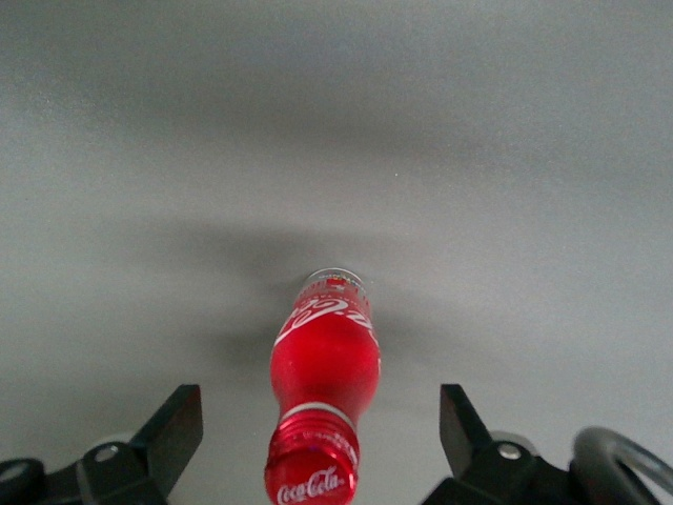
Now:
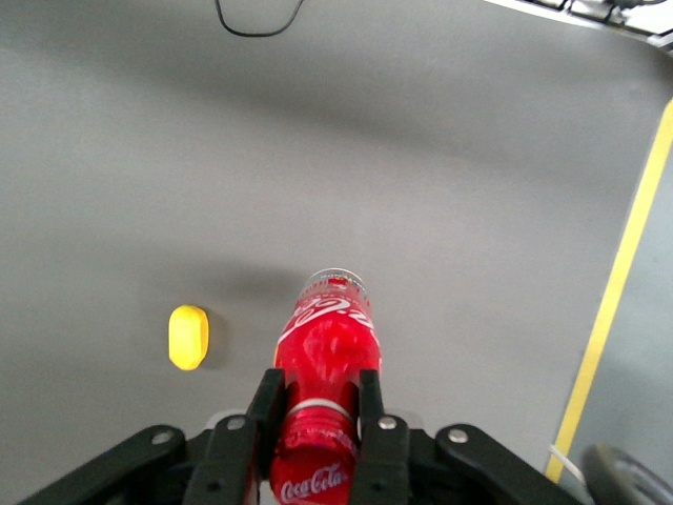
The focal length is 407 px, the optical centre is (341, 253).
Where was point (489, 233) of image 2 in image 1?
[614, 298]
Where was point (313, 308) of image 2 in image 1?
moved
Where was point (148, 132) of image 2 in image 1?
out of view
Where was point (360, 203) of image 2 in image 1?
[372, 269]
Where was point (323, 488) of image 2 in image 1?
moved
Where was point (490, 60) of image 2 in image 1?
out of view
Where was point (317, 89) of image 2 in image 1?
[271, 69]
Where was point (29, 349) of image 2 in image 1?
out of view
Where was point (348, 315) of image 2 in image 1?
moved
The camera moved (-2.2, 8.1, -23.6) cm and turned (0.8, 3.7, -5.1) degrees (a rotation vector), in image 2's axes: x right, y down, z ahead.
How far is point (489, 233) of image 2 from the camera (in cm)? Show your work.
Match in image 1: (614, 298)
Lens distortion: small
With the camera's turn undone = (614, 298) rotated by (-0.8, -3.7, 5.1) degrees = (573, 324)
Parallax in y = 324 - 233 = 91 px
Pixels from centre = 324 - 253 = 71 px
Depth = (focal length · move down - pixels from centre · move ahead) / parallax = (407 · 8.1 - 71 · (-23.6)) / 91 = (3296.7 - (-1675.6)) / 91 = 4972.3 / 91 = 54.6 cm
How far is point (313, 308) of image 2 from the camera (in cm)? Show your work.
Match in image 1: it moved, so can't triangulate
Depth ≈ 18.7 cm
